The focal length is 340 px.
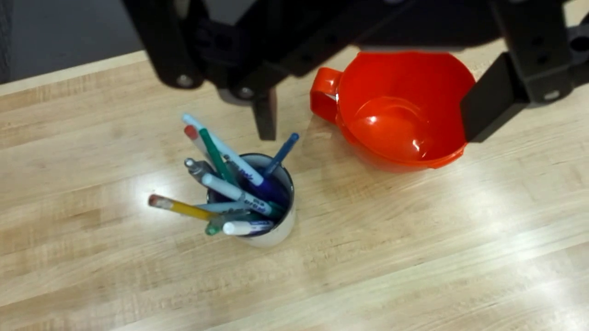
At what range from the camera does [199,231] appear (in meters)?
0.342

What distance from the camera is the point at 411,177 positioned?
1.146 ft

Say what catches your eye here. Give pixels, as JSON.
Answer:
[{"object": "red bowl", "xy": [400, 115]}, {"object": "yellow pencil", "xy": [181, 208]}, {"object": "white cup", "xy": [283, 232]}]
